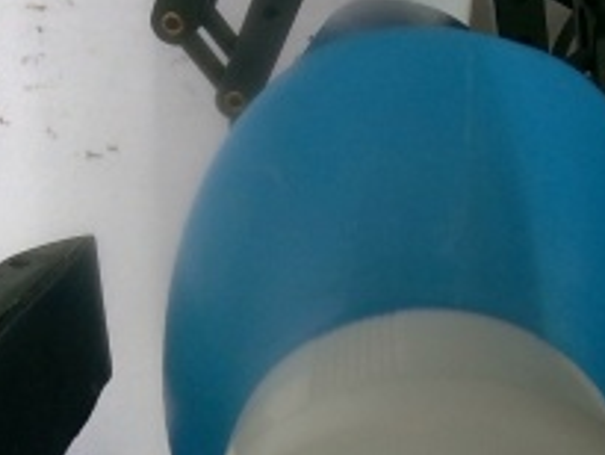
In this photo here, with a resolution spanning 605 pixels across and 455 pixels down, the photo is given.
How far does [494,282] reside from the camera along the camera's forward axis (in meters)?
0.071

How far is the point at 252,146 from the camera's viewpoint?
7.8 centimetres

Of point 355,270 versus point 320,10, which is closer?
point 355,270

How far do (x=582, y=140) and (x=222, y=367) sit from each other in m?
0.051

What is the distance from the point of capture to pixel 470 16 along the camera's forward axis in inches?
10.92

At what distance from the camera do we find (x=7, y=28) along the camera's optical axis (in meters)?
0.283

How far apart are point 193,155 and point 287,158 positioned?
228mm

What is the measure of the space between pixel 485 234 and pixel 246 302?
29mm

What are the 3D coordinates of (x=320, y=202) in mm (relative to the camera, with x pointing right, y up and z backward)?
(2, 3, -73)

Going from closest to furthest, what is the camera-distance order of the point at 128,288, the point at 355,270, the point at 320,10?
the point at 355,270, the point at 320,10, the point at 128,288

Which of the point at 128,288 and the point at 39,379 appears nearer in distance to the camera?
the point at 39,379

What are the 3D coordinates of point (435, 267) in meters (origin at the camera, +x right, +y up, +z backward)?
(0.015, -0.004, -0.071)

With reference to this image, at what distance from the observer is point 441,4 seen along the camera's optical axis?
0.272m

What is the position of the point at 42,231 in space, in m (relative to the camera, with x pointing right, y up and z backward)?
(-0.124, -0.002, -0.311)

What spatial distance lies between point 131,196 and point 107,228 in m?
0.020

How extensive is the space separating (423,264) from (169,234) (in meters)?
0.249

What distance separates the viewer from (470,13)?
274 millimetres

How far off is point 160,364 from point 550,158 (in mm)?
284

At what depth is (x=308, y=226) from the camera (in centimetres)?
7.3

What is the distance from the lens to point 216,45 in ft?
0.532

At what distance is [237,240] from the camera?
0.077 metres

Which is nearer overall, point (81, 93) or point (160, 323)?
point (81, 93)

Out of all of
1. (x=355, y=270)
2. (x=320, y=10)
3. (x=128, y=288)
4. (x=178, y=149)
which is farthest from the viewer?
(x=128, y=288)
